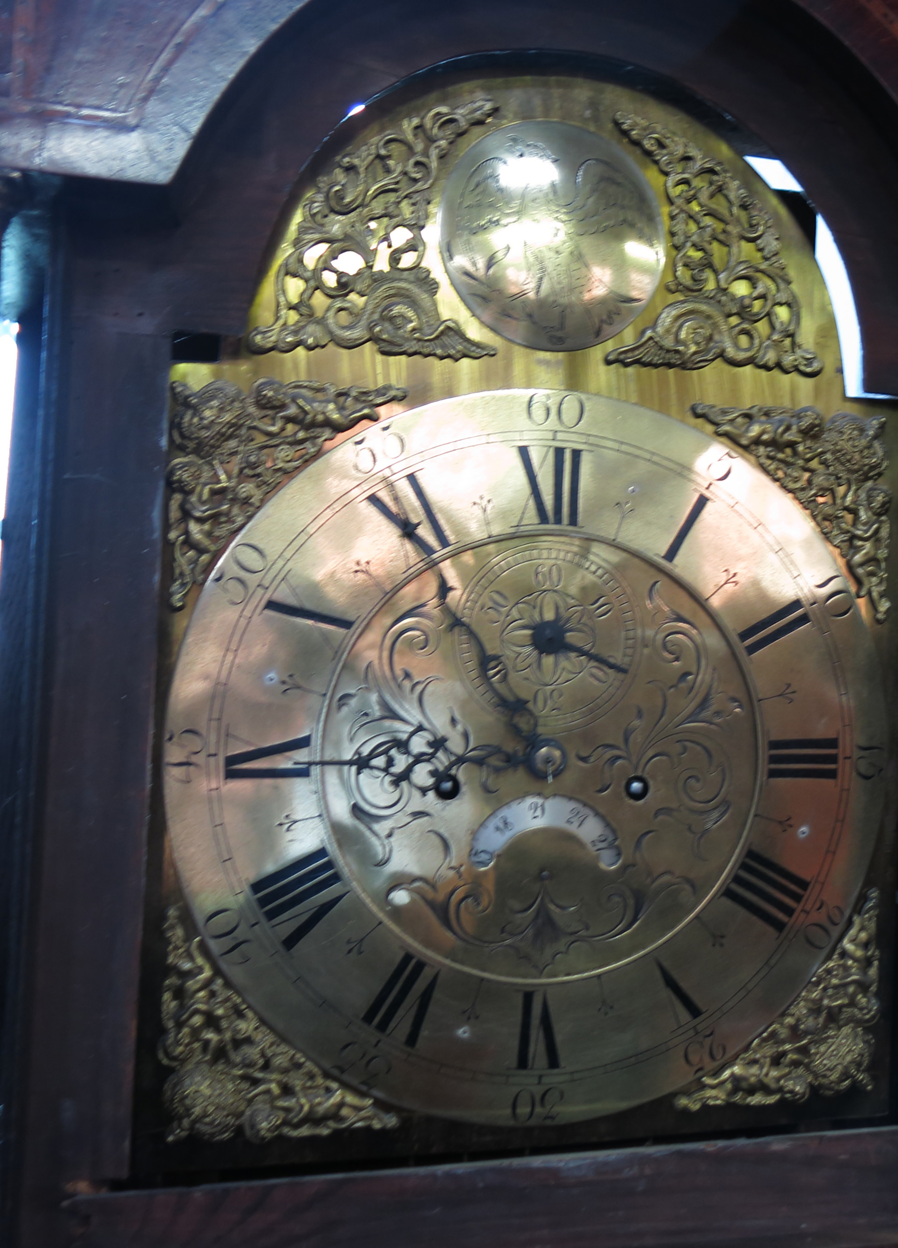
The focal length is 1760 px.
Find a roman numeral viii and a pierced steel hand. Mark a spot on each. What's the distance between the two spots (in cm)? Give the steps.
Roman numeral viii: pixel (298, 894), depth ≈ 69.6 cm
Pierced steel hand: pixel (493, 673), depth ≈ 72.3 cm
Gap in the image plane ≈ 11.6 cm
Depth gap = 72.3 - 69.6 = 2.7 cm
Total distance = √(gap in the image plane² + depth gap²) = √(11.6² + 2.7²) = 11.9 cm
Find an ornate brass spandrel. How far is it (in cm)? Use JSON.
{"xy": [717, 270], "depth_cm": 76.9}
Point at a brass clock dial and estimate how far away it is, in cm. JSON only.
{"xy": [525, 755], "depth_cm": 72.2}
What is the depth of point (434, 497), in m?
0.723
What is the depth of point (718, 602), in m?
0.747
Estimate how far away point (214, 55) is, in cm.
68.2
